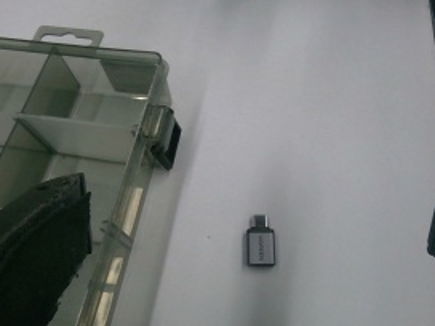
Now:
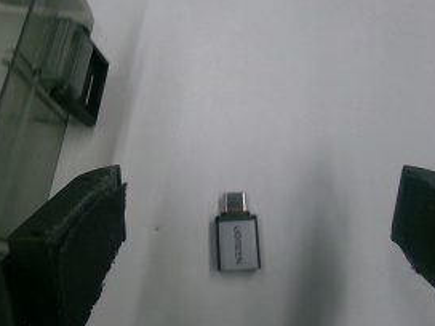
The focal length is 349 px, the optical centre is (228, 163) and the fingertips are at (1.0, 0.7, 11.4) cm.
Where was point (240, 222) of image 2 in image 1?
[263, 233]
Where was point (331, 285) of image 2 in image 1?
[323, 278]
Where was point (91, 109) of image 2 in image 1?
[170, 158]
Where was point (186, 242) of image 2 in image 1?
[227, 245]
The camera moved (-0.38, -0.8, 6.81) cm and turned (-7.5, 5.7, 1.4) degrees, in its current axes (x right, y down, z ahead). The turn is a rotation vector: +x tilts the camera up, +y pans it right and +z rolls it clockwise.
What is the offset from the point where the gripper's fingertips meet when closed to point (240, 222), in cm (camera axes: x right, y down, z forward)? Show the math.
Match in image 1: (263, 233)
Lens distortion: small
With the camera's turn undone = (263, 233) rotated by (7.5, -5.7, -1.4) degrees = (229, 186)
Disparity in y = 186 − 222 = -36 px
Pixels from centre = 186 − 163 = 23 px
Depth = (focal length × move down − pixels from centre × move ahead) ÷ disparity = (349 × (-0.8) − 23 × 6.81) ÷ (-36) = (-279.2 − 156.63) ÷ (-36) = -435.83 ÷ (-36) = 12.1 cm
Right of the camera = (x − centre x) × depth ÷ focal length = (240 − 228) × 12.1 ÷ 349 = 0.4 cm
Down from the camera = (y − centre y) × depth ÷ focal length = (222 − 163) × 12.1 ÷ 349 = 2.0 cm
From the fingertips = (right, down, depth) − fingertips = (0.4, 2.0, 12.1) − (1.0, 0.7, 11.4) = (-0.6, 1.3, 0.7) cm
Is that point where the fingertips would close? maybe
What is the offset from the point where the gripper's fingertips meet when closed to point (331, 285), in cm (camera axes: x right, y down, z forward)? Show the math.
Match in image 1: (323, 278)
Lens distortion: small
With the camera's turn undone = (323, 278) rotated by (7.5, -5.7, -1.4) degrees = (286, 225)
Disparity in y = 225 − 285 = -60 px
Pixels from centre = 225 − 163 = 62 px
Depth = (focal length × move down − pixels from centre × move ahead) ÷ disparity = (349 × (-0.8) − 62 × 6.81) ÷ (-60) = (-279.2 − 422.22) ÷ (-60) = -701.42 ÷ (-60) = 11.7 cm
Right of the camera = (x − centre x) × depth ÷ focal length = (331 − 228) × 11.7 ÷ 349 = 3.5 cm
Down from the camera = (y − centre y) × depth ÷ focal length = (285 − 163) × 11.7 ÷ 349 = 4.1 cm
From the fingertips = (right, down, depth) − fingertips = (3.5, 4.1, 11.7) − (1.0, 0.7, 11.4) = (2.5, 3.4, 0.3) cm
Is that point where the fingertips would close? no
